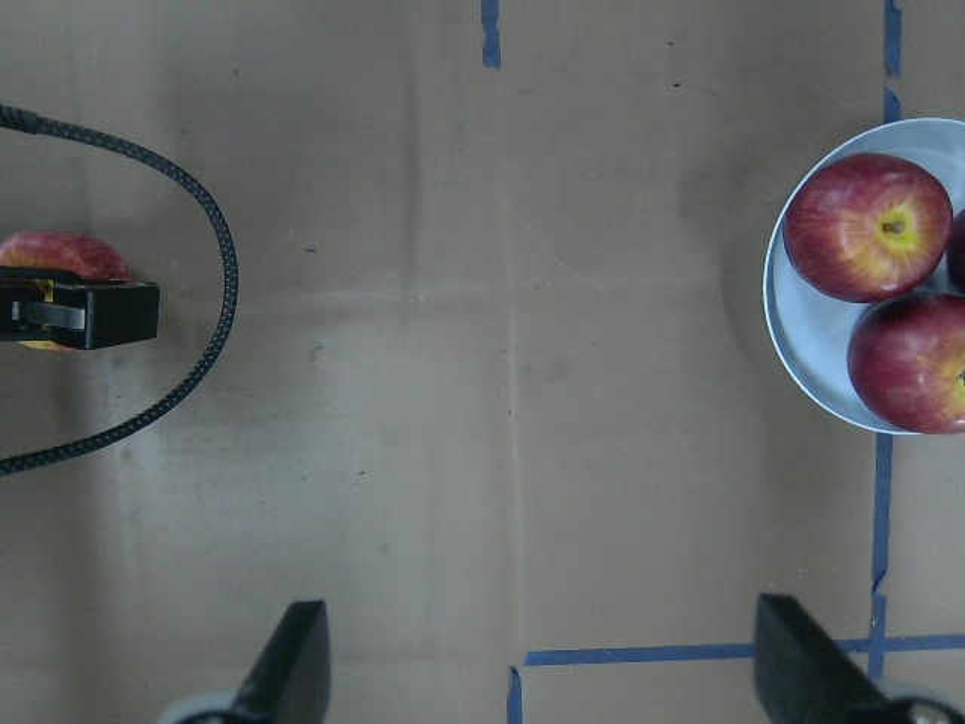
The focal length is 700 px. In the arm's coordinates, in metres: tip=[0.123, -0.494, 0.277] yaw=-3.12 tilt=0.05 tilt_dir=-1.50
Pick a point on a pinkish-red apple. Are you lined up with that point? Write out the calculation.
Pinkish-red apple: pixel (869, 219)
Where the gripper would land: (510, 432)
Error right in the picture ≈ 0.181 m
Error up in the picture ≈ 0.116 m
Picture right, in the arm's axes = (cos(yaw), sin(yaw)) = (cos(-3.12), sin(-3.12)) = (-1.000, -0.022)
Picture up, in the arm's axes = (-sin(yaw), cos(yaw)) = (0.022, -1.000)
Move = error right * picture right + error up * picture up = 0.181 * (-1.000, -0.022) + 0.116 * (0.022, -1.000) = (-0.178, -0.120) m
Target = tip + move = (0.123, -0.494) + (-0.178, -0.120) = (-0.055, -0.614) m
Length of the move = sqrt((-0.178)^2 + (-0.120)^2) = 0.215 m
Lined up (within 0.02 m)? 0.215 >= 0.02, so no
